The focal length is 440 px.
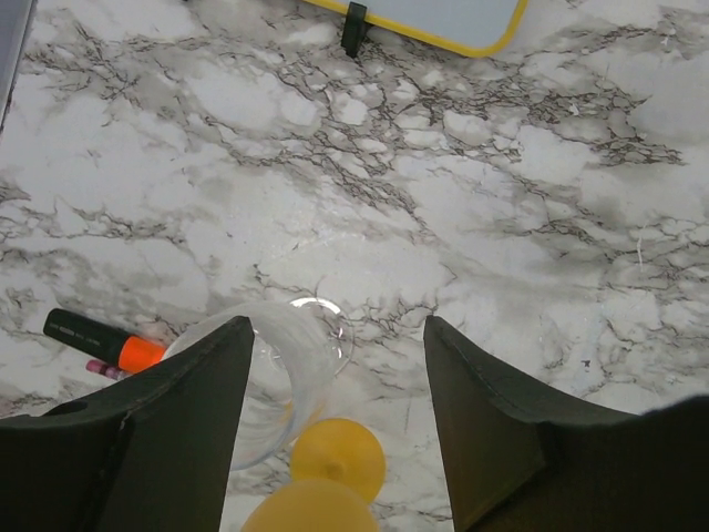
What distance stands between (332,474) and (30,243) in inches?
12.45

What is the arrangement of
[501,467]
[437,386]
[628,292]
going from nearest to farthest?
1. [501,467]
2. [437,386]
3. [628,292]

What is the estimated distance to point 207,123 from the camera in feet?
1.17

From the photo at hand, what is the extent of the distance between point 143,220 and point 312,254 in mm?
145

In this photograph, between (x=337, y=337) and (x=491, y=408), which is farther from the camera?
(x=337, y=337)

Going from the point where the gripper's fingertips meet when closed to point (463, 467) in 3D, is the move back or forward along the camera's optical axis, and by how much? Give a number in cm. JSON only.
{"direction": "back", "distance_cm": 5.1}

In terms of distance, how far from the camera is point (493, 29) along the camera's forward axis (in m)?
0.30

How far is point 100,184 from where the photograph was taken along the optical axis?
0.36m

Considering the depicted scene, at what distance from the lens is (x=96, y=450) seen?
2.39 inches

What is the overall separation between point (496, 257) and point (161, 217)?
272mm

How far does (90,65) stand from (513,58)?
0.35 meters

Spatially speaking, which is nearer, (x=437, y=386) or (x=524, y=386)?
(x=524, y=386)

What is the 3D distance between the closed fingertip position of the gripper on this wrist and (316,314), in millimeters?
196

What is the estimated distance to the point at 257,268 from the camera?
0.35 m

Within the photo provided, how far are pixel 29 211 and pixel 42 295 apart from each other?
0.239 ft

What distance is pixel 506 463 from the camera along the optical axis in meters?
0.07

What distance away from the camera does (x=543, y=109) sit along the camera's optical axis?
336 mm

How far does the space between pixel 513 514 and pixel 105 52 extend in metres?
0.44

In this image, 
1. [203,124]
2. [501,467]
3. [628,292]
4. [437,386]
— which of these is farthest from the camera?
[203,124]

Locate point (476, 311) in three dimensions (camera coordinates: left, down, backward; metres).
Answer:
(-0.091, 0.031, -0.334)

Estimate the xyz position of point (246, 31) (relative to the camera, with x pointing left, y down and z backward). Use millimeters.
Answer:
(92, -198, -356)

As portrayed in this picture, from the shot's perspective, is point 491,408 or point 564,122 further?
point 564,122

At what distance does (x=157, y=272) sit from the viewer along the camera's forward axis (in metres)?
0.35

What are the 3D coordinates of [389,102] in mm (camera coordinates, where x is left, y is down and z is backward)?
(-25, -134, -345)

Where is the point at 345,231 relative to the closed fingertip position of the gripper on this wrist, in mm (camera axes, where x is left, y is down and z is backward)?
(4, -51, -195)

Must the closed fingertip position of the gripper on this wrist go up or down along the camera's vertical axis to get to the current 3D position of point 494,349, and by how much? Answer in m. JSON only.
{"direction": "down", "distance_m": 0.041}

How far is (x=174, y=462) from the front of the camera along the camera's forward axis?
0.282ft
